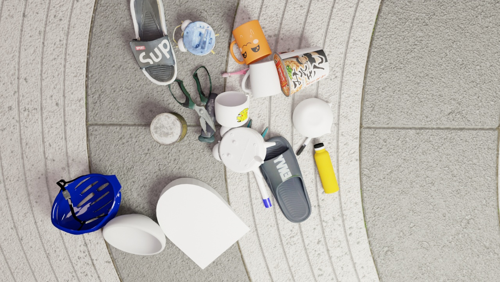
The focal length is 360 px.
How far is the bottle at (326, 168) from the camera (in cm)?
103.4
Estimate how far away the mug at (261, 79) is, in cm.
99.1
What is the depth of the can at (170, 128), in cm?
101.1
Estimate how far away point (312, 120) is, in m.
0.982
